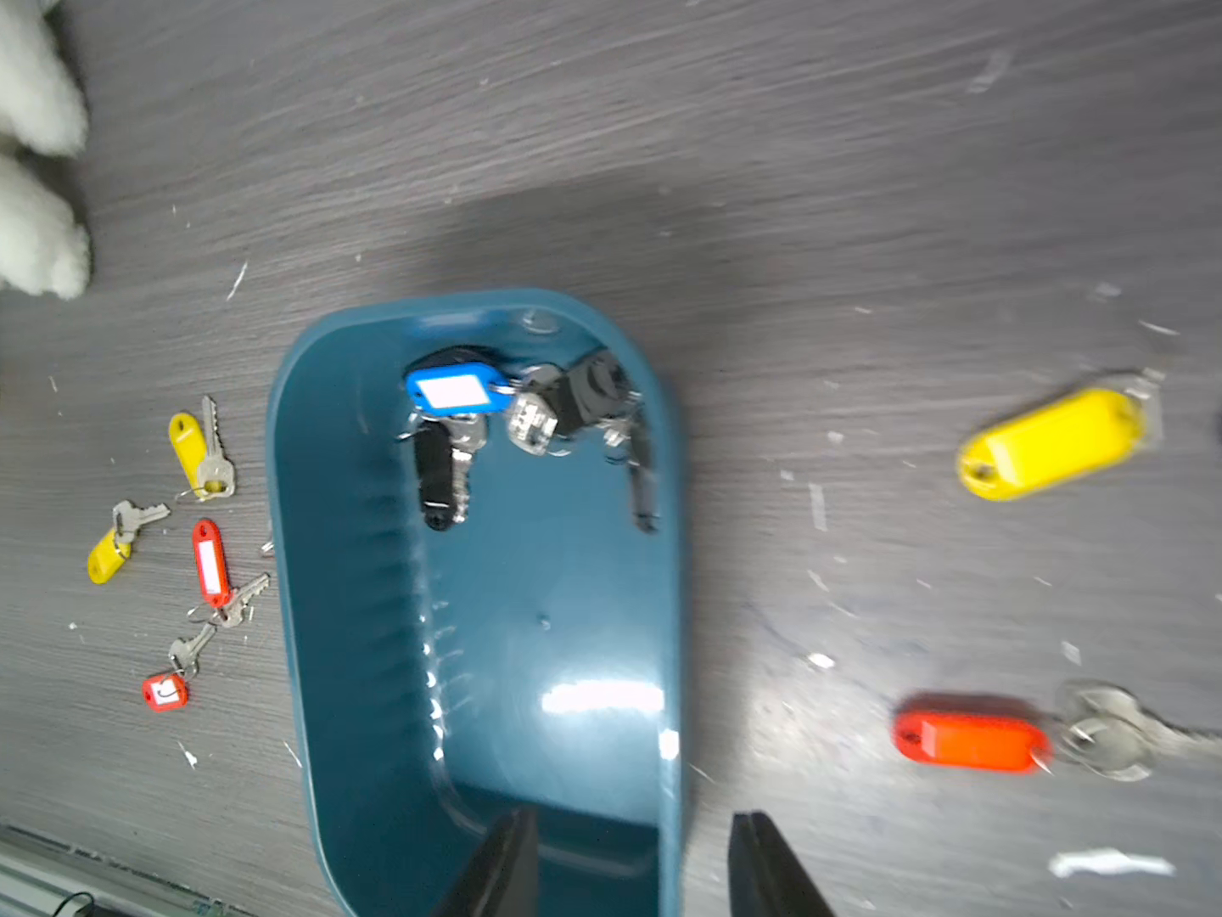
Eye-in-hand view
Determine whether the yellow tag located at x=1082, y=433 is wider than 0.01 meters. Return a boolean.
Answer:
true
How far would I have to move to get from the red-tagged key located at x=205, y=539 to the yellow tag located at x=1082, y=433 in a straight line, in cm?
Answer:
It comes to 43.9 centimeters.
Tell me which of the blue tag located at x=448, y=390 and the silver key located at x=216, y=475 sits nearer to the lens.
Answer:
It's the blue tag.
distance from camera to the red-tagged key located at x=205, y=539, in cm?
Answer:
Close to 34.7 centimeters.
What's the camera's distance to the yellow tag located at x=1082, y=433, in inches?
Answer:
Somewhere near 6.9 inches.
